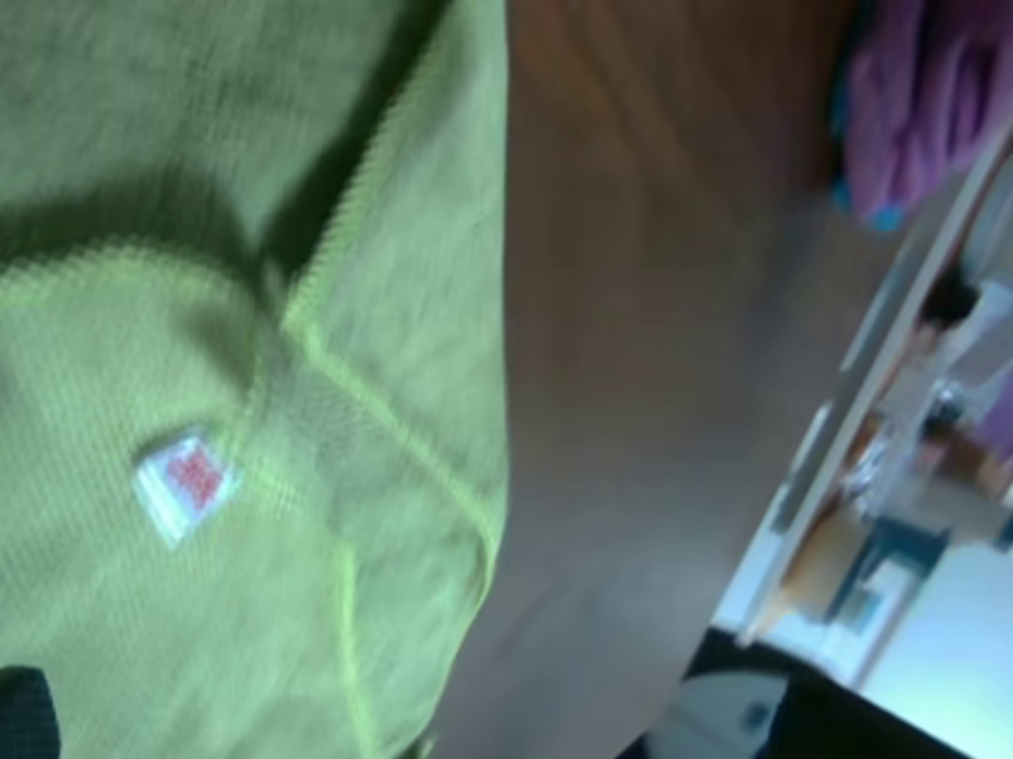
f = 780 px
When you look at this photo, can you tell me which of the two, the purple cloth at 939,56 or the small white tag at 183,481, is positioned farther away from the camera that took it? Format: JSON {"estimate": "purple cloth"}
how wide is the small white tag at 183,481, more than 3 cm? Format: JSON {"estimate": false}
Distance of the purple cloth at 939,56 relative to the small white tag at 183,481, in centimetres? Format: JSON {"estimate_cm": 41.3}
